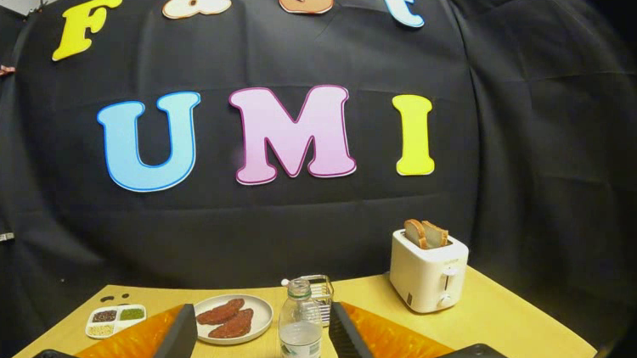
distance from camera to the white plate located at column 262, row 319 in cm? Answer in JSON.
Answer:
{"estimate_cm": 53.4}
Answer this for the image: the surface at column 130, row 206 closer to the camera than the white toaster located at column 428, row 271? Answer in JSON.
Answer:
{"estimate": false}
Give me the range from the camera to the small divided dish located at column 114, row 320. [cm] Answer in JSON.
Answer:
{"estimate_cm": 42.7}
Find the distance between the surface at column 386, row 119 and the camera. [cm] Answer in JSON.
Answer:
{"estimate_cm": 86.7}
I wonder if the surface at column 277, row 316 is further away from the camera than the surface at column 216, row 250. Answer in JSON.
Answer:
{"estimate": false}
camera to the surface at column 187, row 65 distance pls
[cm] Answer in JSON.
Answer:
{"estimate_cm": 69.2}
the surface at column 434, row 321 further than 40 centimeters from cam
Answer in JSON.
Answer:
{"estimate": true}
